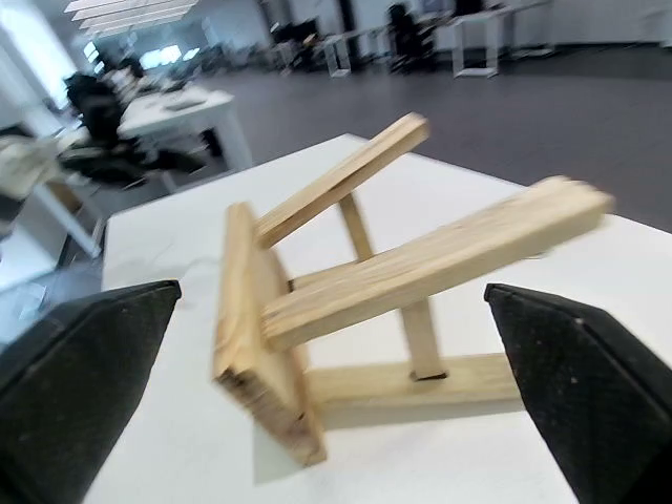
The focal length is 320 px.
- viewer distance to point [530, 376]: 82 millimetres
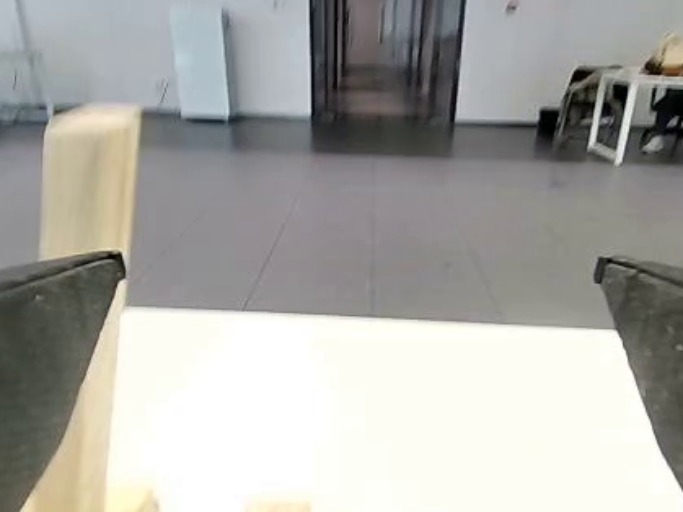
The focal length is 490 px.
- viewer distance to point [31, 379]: 75 millimetres
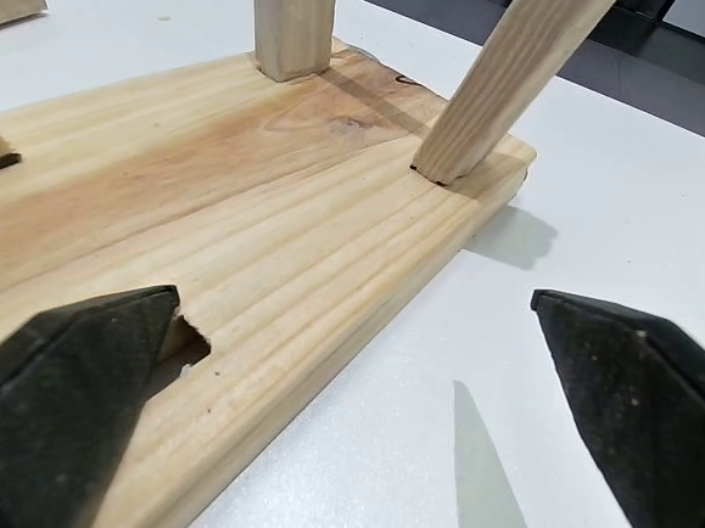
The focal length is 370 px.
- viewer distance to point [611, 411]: 68 millimetres
